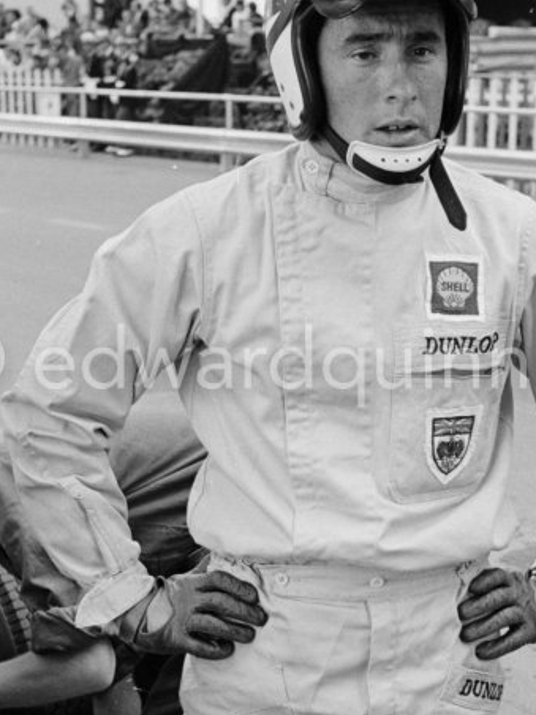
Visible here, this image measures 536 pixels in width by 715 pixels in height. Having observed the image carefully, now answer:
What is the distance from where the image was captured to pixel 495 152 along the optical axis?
13508 mm

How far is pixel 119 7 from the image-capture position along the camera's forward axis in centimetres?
2668

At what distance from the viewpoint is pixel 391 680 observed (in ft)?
6.82

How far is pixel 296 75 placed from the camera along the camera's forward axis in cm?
217

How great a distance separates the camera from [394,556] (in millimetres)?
2058

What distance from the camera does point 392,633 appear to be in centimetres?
207

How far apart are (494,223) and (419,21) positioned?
1.00 feet

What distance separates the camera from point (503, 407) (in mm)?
2294

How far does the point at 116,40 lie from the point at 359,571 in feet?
70.8

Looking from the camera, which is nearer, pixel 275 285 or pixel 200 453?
pixel 275 285

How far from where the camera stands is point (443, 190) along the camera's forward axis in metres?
2.18

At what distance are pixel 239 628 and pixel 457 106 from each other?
839 mm

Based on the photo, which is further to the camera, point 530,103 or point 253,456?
point 530,103

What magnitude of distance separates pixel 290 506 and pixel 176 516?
3.62 ft

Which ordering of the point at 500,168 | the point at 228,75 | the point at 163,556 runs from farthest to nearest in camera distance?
1. the point at 228,75
2. the point at 500,168
3. the point at 163,556

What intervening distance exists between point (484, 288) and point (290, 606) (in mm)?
526

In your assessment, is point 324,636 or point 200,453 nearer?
point 324,636

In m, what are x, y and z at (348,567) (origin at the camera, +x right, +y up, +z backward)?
(0.11, -0.29, -2.08)

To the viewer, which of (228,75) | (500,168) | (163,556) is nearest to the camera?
(163,556)

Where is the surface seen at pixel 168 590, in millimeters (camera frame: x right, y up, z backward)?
(-141, -329, -2129)

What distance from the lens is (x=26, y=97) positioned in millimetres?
21154

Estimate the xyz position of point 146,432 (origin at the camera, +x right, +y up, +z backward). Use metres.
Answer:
(-0.27, -0.16, -3.32)

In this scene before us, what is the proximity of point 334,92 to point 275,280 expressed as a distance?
0.93ft
